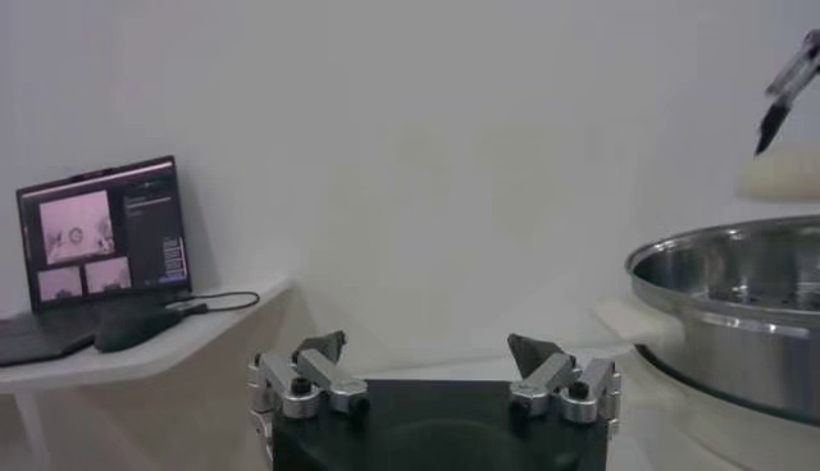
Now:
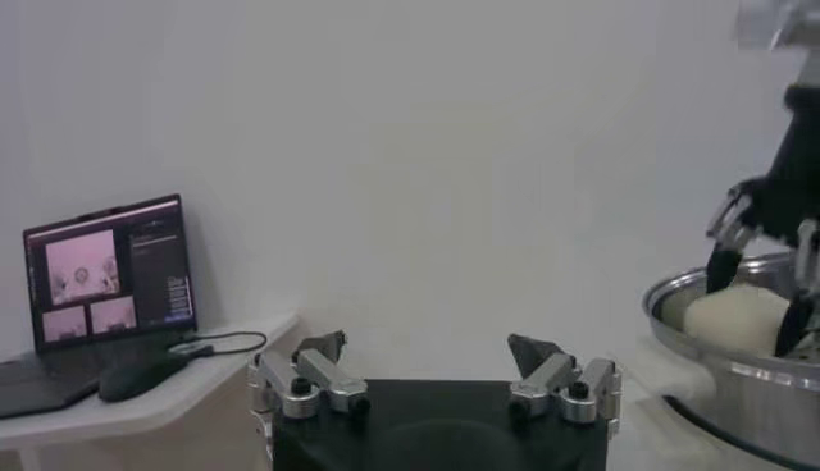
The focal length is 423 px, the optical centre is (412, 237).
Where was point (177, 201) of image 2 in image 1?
[171, 163]
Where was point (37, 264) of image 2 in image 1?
[32, 223]
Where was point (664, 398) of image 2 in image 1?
[636, 347]
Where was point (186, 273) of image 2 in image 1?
[180, 234]
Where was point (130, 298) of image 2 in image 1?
[124, 259]
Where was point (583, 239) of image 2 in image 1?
[573, 208]
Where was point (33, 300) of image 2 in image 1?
[29, 259]
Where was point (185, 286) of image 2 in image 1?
[179, 247]
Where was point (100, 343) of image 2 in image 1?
[95, 302]
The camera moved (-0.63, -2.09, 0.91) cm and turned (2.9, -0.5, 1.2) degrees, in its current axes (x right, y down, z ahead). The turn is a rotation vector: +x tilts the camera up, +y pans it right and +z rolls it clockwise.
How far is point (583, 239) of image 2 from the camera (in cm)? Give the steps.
In image 1: (573, 208)
Lens distortion: small
Corrected for the turn = (573, 208) rotated by (-2.9, 0.5, -1.2) degrees = (576, 226)
Disparity in y = 226 - 239 = -13 px
Pixels from centre = 226 - 237 = -11 px
Depth = (focal length * move down - pixels from centre * move ahead) / disparity = (423 * (-2.09) - (-11) * 0.91) / (-13) = (-884.07 - (-10.01)) / (-13) = -874.06 / (-13) = 67.2 cm
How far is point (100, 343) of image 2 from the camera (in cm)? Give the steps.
In image 1: (95, 302)
Lens distortion: small
Corrected for the turn = (95, 302) rotated by (-2.9, 0.5, -1.2) degrees = (99, 330)
Disparity in y = 330 - 343 = -13 px
Pixels from centre = 330 - 237 = 93 px
Depth = (focal length * move down - pixels from centre * move ahead) / disparity = (423 * (-2.09) - 93 * 0.91) / (-13) = (-884.07 - 84.63) / (-13) = -968.7 / (-13) = 74.5 cm
